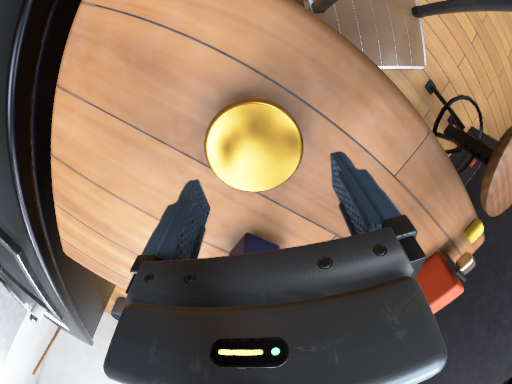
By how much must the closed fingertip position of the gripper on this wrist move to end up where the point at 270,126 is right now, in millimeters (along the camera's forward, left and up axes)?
(23, -5, 49)

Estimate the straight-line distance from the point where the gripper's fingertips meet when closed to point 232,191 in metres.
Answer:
0.116

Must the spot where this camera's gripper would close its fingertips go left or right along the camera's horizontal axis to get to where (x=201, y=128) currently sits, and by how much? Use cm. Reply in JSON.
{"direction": "left", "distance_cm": 6.7}

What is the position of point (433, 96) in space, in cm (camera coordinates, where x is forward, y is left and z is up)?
(87.1, -105.6, 56.8)

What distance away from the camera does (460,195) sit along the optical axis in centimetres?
25.4

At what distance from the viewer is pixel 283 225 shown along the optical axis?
29.1cm

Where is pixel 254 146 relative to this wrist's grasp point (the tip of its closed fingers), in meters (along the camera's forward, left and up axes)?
(0.033, 0.009, 0.033)

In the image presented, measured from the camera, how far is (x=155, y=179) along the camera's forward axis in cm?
25.7

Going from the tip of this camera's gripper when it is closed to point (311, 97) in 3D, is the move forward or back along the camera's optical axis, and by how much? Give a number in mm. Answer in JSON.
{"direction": "forward", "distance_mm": 45}

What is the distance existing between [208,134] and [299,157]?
0.277 ft

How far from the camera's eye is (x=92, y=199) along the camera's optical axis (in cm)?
28.0

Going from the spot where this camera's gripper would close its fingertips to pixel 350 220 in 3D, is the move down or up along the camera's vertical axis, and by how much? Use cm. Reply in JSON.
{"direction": "down", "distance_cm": 2.3}

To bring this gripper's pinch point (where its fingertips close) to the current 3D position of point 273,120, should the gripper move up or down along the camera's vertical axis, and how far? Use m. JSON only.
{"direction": "up", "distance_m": 0.053}

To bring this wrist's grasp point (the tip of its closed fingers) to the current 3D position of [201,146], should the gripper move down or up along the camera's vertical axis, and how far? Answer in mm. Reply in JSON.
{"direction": "up", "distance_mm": 44}

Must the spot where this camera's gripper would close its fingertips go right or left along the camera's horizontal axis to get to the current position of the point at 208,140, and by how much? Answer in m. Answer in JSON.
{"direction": "left", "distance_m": 0.050}

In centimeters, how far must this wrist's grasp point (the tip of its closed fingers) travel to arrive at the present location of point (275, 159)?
4.7

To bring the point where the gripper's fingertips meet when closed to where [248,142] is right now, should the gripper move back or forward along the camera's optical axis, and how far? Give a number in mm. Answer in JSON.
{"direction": "forward", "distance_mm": 31}

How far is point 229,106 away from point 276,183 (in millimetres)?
85

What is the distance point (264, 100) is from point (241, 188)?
0.088 meters

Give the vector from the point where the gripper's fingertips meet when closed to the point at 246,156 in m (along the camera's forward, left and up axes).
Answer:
(0.039, 0.016, 0.025)
